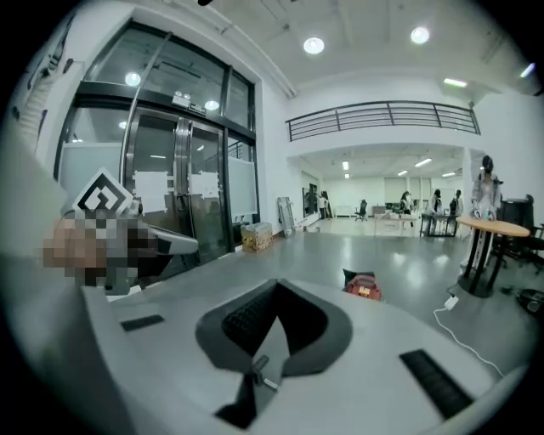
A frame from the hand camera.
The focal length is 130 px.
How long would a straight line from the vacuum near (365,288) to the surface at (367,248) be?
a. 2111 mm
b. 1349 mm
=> a
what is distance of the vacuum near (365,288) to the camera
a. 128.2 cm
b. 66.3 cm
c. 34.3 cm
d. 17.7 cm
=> b
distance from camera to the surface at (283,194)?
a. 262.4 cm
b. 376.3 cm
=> b
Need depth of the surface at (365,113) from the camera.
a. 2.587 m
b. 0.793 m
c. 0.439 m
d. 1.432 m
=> a
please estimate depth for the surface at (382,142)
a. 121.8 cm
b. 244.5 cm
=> b
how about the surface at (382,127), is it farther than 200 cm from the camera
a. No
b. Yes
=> b
